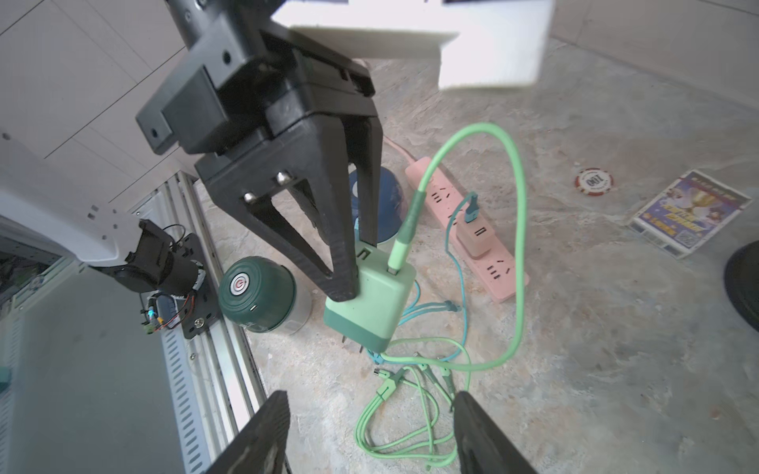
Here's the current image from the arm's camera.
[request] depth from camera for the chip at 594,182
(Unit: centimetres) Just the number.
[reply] 35.5
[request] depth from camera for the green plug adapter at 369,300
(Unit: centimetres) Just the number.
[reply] 14.6
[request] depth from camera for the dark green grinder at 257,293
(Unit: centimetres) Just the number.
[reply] 31.5
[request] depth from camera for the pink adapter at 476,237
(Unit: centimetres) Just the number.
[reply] 29.8
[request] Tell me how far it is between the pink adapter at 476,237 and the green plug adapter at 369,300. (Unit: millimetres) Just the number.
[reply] 198
